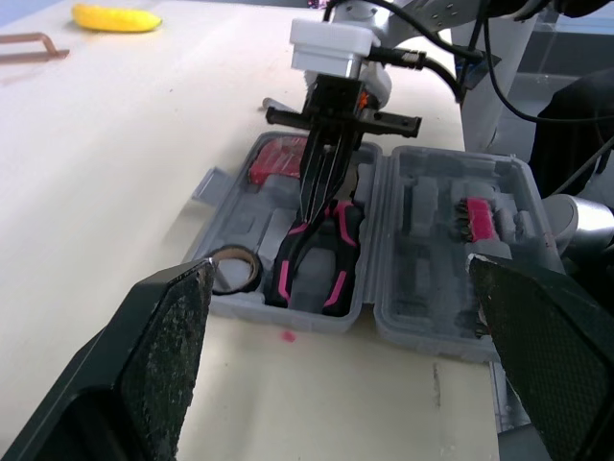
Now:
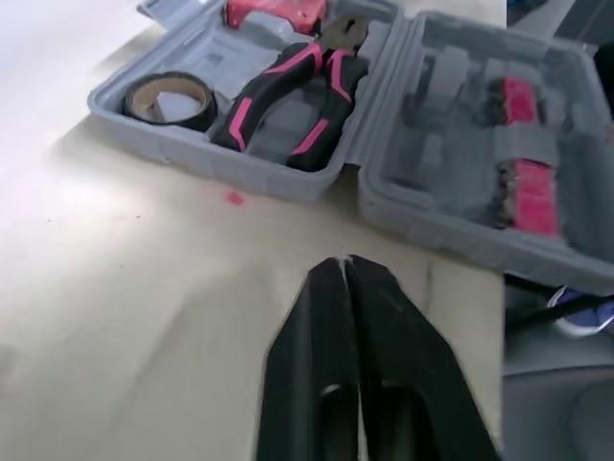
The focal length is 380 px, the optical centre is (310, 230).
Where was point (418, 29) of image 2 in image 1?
[395, 165]
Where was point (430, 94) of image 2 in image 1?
[413, 224]
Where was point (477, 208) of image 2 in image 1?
[462, 315]
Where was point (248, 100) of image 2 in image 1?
[286, 262]
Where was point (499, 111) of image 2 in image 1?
[466, 231]
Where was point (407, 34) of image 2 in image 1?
[387, 172]
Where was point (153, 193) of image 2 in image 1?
[231, 343]
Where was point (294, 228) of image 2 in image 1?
[334, 353]
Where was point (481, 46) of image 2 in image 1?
[445, 167]
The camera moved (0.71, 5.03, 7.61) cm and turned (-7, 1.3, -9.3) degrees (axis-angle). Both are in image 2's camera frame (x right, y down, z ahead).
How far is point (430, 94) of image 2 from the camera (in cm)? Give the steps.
In image 1: (413, 224)
Lens distortion: small
With the camera's turn undone = (413, 224) rotated by (7, -1.3, 9.3) degrees = (408, 194)
Disparity in y = 194 - 94 = 100 px
Pixels from centre = 194 - 230 = -36 px
Depth = (focal length * move down - pixels from centre * move ahead) / disparity = (380 * 5.03 - (-36) * 7.61) / 100 = (1911.4 - (-273.96)) / 100 = 2185.36 / 100 = 21.9 cm
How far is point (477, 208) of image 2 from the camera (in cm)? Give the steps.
In image 1: (462, 315)
Lens distortion: small
With the camera's turn undone = (462, 315) rotated by (7, -1.3, 9.3) degrees = (437, 289)
Disparity in y = 289 - 208 = 81 px
Pixels from centre = 289 - 230 = 59 px
Depth = (focal length * move down - pixels from centre * move ahead) / disparity = (380 * 5.03 - 59 * 7.61) / 81 = (1911.4 - 448.99) / 81 = 1462.41 / 81 = 18.1 cm
